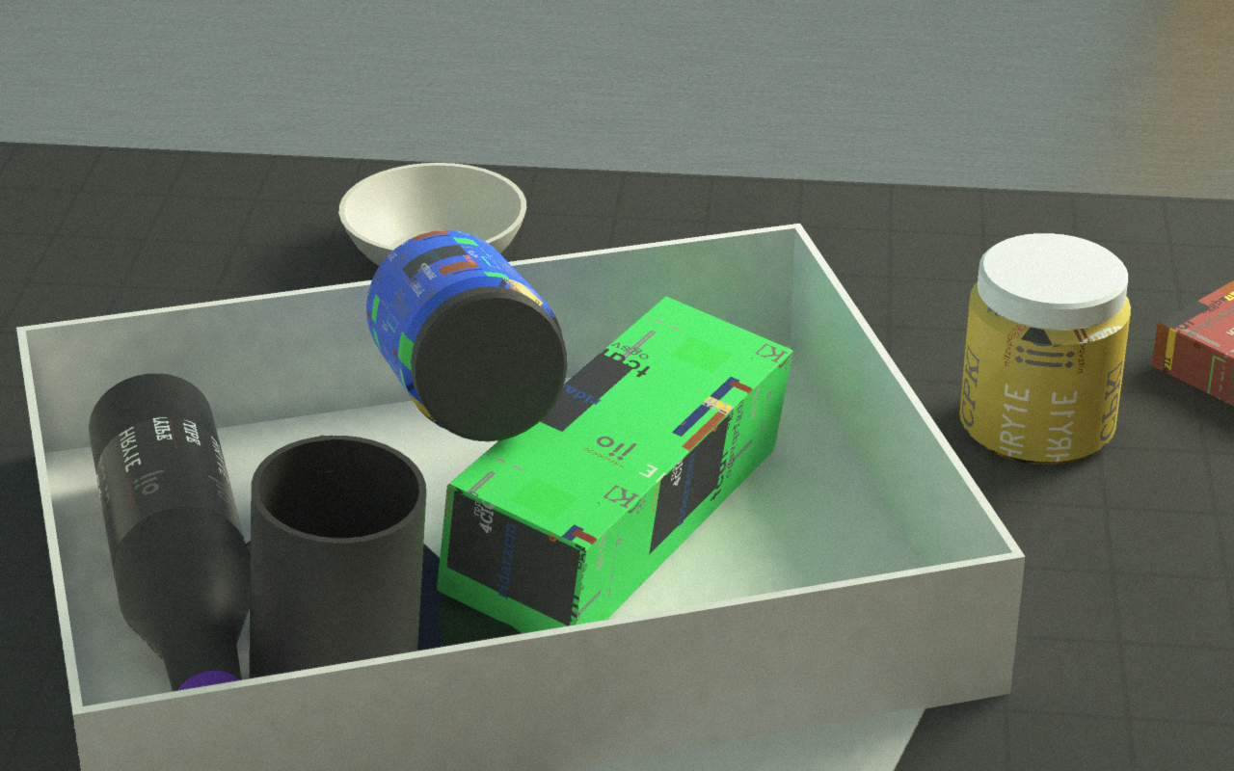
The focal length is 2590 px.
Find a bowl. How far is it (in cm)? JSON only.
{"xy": [431, 206], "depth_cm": 148.7}
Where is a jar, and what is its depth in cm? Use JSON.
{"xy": [467, 335], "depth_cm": 114.6}
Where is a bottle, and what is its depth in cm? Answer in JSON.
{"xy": [172, 526], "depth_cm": 114.0}
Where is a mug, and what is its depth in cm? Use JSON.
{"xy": [335, 577], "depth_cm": 104.6}
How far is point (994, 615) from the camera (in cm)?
111.5
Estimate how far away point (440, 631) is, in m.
1.16
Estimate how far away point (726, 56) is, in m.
3.53
